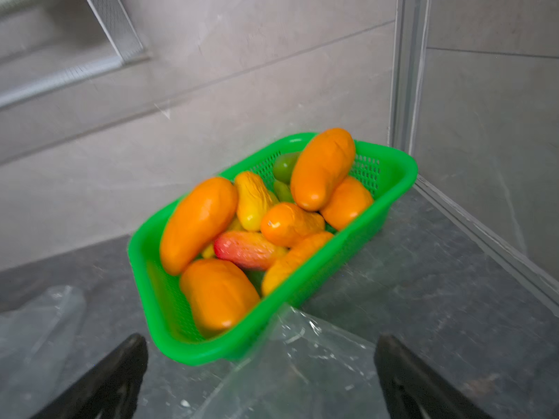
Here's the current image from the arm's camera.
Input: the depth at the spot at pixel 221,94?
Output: Approximately 16.7 inches.
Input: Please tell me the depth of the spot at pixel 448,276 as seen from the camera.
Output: Approximately 11.6 inches.
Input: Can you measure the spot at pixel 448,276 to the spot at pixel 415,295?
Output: Approximately 2.0 inches.
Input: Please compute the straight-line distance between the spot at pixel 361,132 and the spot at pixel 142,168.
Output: Approximately 18.4 inches.
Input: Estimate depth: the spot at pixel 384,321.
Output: Approximately 10.6 inches.
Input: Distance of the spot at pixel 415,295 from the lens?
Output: Approximately 11.2 inches.
